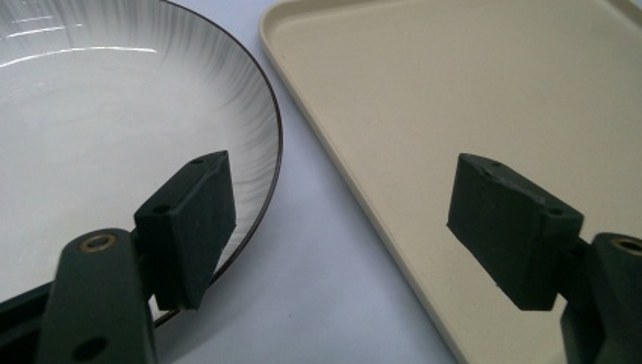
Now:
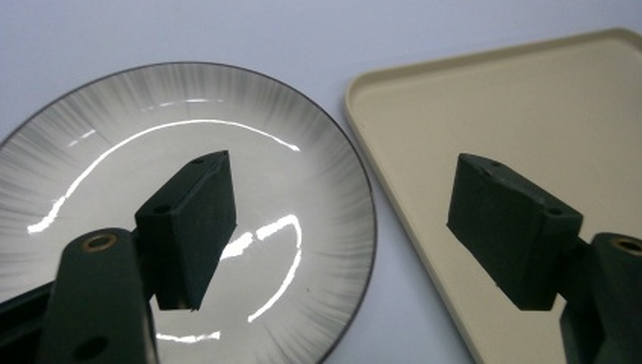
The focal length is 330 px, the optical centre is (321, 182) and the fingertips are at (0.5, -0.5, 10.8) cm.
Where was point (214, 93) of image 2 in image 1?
[99, 21]
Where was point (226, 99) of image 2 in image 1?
[116, 29]
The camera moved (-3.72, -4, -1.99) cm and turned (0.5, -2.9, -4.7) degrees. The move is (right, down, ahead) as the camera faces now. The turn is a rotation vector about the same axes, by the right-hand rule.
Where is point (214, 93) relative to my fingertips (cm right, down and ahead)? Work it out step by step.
Match in image 1: (99, 21)
Lens distortion: small
Corrected for the turn = (99, 21) rotated by (-0.5, 2.9, 4.7) degrees = (136, 13)
Disparity in y = 13 - 93 = -80 px
Pixels from centre = 13 - 182 = -169 px
Depth = (focal length * move down - pixels from centre * move ahead) / disparity = (330 * (-4) - (-169) * (-1.99)) / (-80) = (-1320 - 336.31) / (-80) = -1656.31 / (-80) = 20.7 cm
Right of the camera = (x - centre x) * depth / focal length = (214 - 321) * 20.7 / 330 = -6.7 cm
Down from the camera = (y - centre y) * depth / focal length = (93 - 182) * 20.7 / 330 = -5.6 cm
From the fingertips = (right, down, depth) - fingertips = (-6.7, -5.6, 20.7) - (0.5, -0.5, 10.8) = (-7.2, -5.1, 9.9) cm
Would closing now pinch that exact spot? no
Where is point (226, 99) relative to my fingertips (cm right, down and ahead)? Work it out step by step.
Match in image 1: (116, 29)
Lens distortion: small
Corrected for the turn = (116, 29) rotated by (-0.5, 2.9, 4.7) degrees = (152, 22)
Disparity in y = 22 - 99 = -77 px
Pixels from centre = 22 - 182 = -160 px
Depth = (focal length * move down - pixels from centre * move ahead) / disparity = (330 * (-4) - (-160) * (-1.99)) / (-77) = (-1320 - 318.4) / (-77) = -1638.4 / (-77) = 21.3 cm
Right of the camera = (x - centre x) * depth / focal length = (226 - 321) * 21.3 / 330 = -6.1 cm
Down from the camera = (y - centre y) * depth / focal length = (99 - 182) * 21.3 / 330 = -5.4 cm
From the fingertips = (right, down, depth) - fingertips = (-6.1, -5.4, 21.3) - (0.5, -0.5, 10.8) = (-6.6, -4.9, 10.5) cm
Would closing now pinch that exact spot? no
